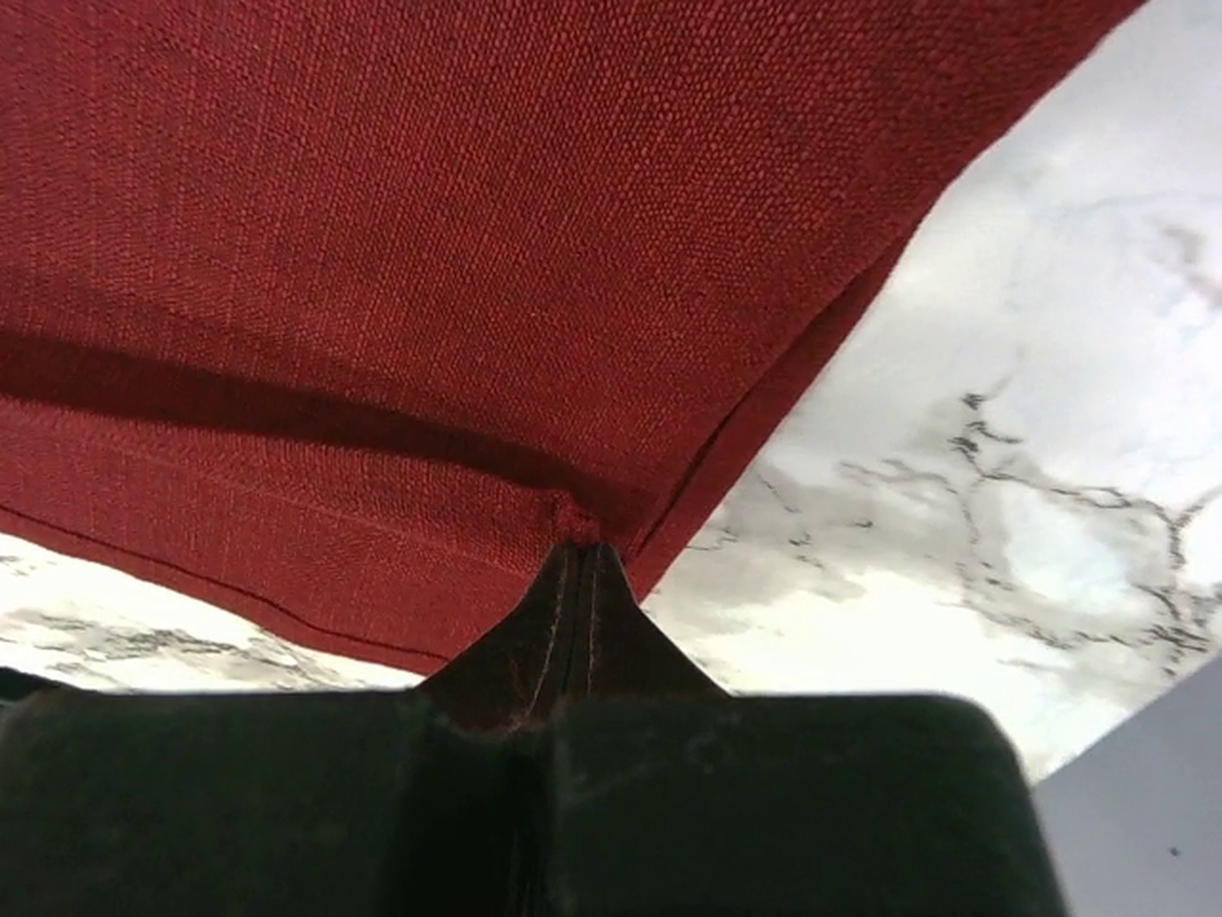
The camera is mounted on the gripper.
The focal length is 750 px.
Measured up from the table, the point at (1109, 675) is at 0 millimeters.
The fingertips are 19 millimeters off the table.
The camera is 122 millimeters above the table.
